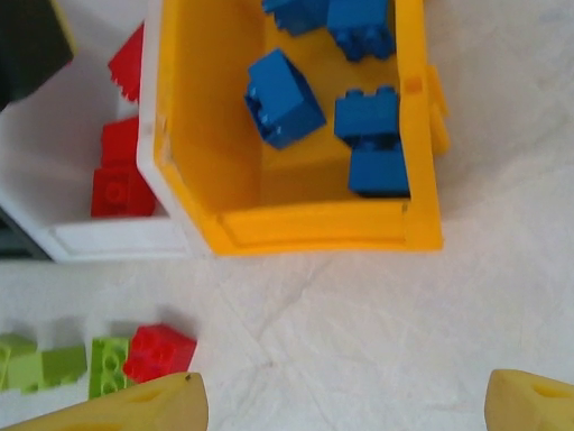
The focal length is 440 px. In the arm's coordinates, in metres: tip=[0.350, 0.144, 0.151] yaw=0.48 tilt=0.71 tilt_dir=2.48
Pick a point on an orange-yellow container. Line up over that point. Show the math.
Orange-yellow container: pixel (255, 198)
Going straight down, the gripper lands at: (436, 342)
Gap right in the image ≈ -0.097 m
Gap up in the image ≈ 0.080 m
Image right, in the arm's axes = (cos(yaw), sin(yaw)) = (cos(0.48), sin(0.48)) = (0.887, 0.462)
Image up, in the arm's axes = (-sin(yaw), cos(yaw)) = (-0.462, 0.887)
Move = gap right · image right + gap up · image up = -0.097 · (0.887, 0.462) + 0.080 · (-0.462, 0.887) = (-0.123, 0.026) m
New position = tip + move = (0.350, 0.144) + (-0.123, 0.026) = (0.227, 0.170) m
Distance to move = √((-0.123)² + 0.026²) = 0.126 m
Lined up already (within 0.02 m)? 0.126 ≥ 0.02, so no
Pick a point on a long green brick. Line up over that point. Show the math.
Long green brick: pixel (5, 347)
Going straight down, the gripper lands at: (436, 342)
Gap right in the image ≈ -0.294 m
Gap up in the image ≈ -0.007 m
Image right, in the arm's axes = (cos(yaw), sin(yaw)) = (cos(0.48), sin(0.48)) = (0.887, 0.462)
Image up, in the arm's axes = (-sin(yaw), cos(yaw)) = (-0.462, 0.887)
Move = gap right · image right + gap up · image up = -0.294 · (0.887, 0.462) + (-0.007) · (-0.462, 0.887) = (-0.258, -0.142) m
New position = tip + move = (0.350, 0.144) + (-0.258, -0.142) = (0.092, 0.002) m
Distance to move = √((-0.258)² + (-0.142)²) = 0.294 m
Lined up already (within 0.02 m)? 0.294 ≥ 0.02, so no
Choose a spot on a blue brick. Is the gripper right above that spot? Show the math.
Blue brick: pixel (367, 119)
Going straight down, the gripper lands at: (436, 342)
Gap right in the image ≈ -0.022 m
Gap up in the image ≈ 0.106 m
Image right, in the arm's axes = (cos(yaw), sin(yaw)) = (cos(0.48), sin(0.48)) = (0.887, 0.462)
Image up, in the arm's axes = (-sin(yaw), cos(yaw)) = (-0.462, 0.887)
Move = gap right · image right + gap up · image up = -0.022 · (0.887, 0.462) + 0.106 · (-0.462, 0.887) = (-0.068, 0.084) m
New position = tip + move = (0.350, 0.144) + (-0.068, 0.084) = (0.282, 0.228) m
Distance to move = √((-0.068)² + 0.084²) = 0.108 m
Lined up (within 0.02 m)? 0.108 ≥ 0.02, so no
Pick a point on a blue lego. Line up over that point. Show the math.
Blue lego: pixel (281, 103)
Going straight down, the gripper lands at: (436, 342)
Gap right in the image ≈ -0.055 m
Gap up in the image ≈ 0.109 m
Image right, in the arm's axes = (cos(yaw), sin(yaw)) = (cos(0.48), sin(0.48)) = (0.887, 0.462)
Image up, in the arm's axes = (-sin(yaw), cos(yaw)) = (-0.462, 0.887)
Move = gap right · image right + gap up · image up = -0.055 · (0.887, 0.462) + 0.109 · (-0.462, 0.887) = (-0.099, 0.071) m
New position = tip + move = (0.350, 0.144) + (-0.099, 0.071) = (0.251, 0.215) m
Distance to move = √((-0.099)² + 0.071²) = 0.122 m
Lined up already (within 0.02 m)? 0.122 ≥ 0.02, so no
